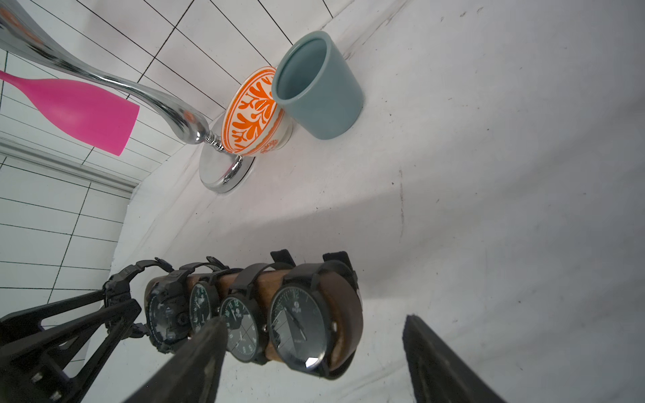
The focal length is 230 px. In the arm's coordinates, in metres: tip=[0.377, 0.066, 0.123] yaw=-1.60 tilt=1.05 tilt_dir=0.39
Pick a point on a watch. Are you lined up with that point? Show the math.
Watch: pixel (301, 323)
Spot straight below the gripper: (341, 328)
Gap right in the picture ≈ -0.022 m
Gap up in the picture ≈ 0.001 m
Picture right, in the arm's axes = (cos(yaw), sin(yaw)) = (cos(-1.60), sin(-1.60)) = (-0.029, -1.000)
Picture up, in the arm's axes = (-sin(yaw), cos(yaw)) = (1.000, -0.029)
Move = gap right × picture right + gap up × picture up = -0.022 × (-0.029, -1.000) + 0.001 × (1.000, -0.029) = (0.002, 0.022) m
Target = tip + move = (0.377, 0.066) + (0.002, 0.022) = (0.379, 0.088) m
Length of the move = √(0.002² + 0.022²) = 0.022 m
Lined up (within 0.02 m)? 0.022 ≥ 0.02, so no
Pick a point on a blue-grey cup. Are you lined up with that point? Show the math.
Blue-grey cup: pixel (316, 91)
Spot straight below the gripper: (341, 328)
Gap right in the picture ≈ -0.020 m
Gap up in the picture ≈ 0.177 m
Picture right, in the arm's axes = (cos(yaw), sin(yaw)) = (cos(-1.60), sin(-1.60)) = (-0.029, -1.000)
Picture up, in the arm's axes = (-sin(yaw), cos(yaw)) = (1.000, -0.029)
Move = gap right × picture right + gap up × picture up = -0.020 × (-0.029, -1.000) + 0.177 × (1.000, -0.029) = (0.178, 0.015) m
Target = tip + move = (0.377, 0.066) + (0.178, 0.015) = (0.555, 0.081) m
Length of the move = √(0.178² + 0.015²) = 0.179 m
Lined up (within 0.02 m)? 0.179 ≥ 0.02, so no
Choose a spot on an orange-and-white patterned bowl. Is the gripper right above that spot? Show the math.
Orange-and-white patterned bowl: pixel (245, 133)
Spot straight below the gripper: (341, 328)
Gap right in the picture ≈ -0.173 m
Gap up in the picture ≈ 0.234 m
Picture right, in the arm's axes = (cos(yaw), sin(yaw)) = (cos(-1.60), sin(-1.60)) = (-0.029, -1.000)
Picture up, in the arm's axes = (-sin(yaw), cos(yaw)) = (1.000, -0.029)
Move = gap right × picture right + gap up × picture up = -0.173 × (-0.029, -1.000) + 0.234 × (1.000, -0.029) = (0.239, 0.166) m
Target = tip + move = (0.377, 0.066) + (0.239, 0.166) = (0.616, 0.232) m
Length of the move = √(0.239² + 0.166²) = 0.291 m
Lined up (within 0.02 m)? 0.291 ≥ 0.02, so no
